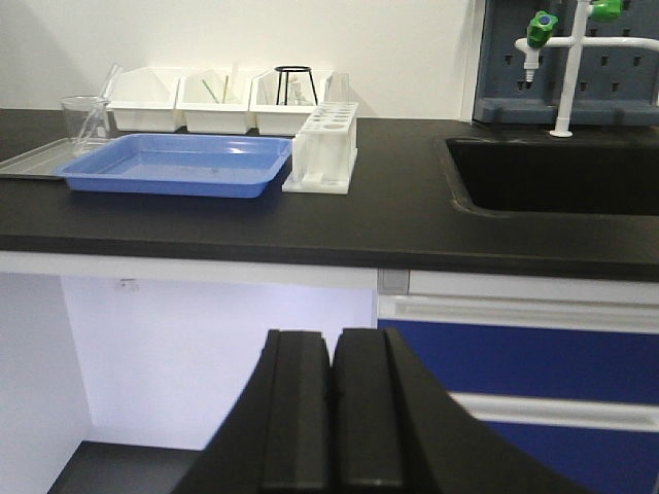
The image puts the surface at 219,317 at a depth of 1.11 metres.
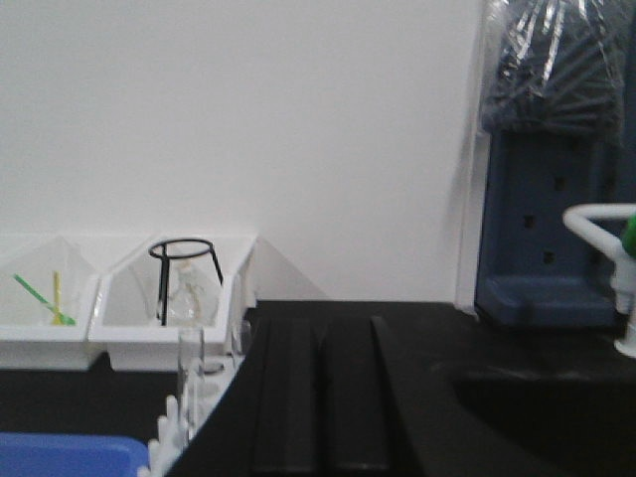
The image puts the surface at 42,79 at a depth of 0.71 metres.
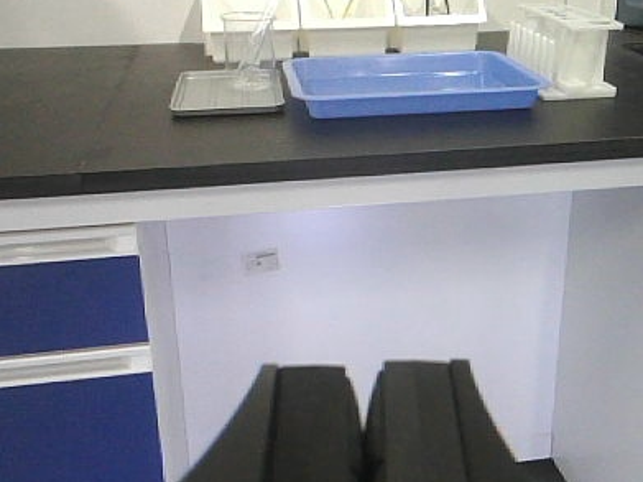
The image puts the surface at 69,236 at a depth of 0.87 metres.
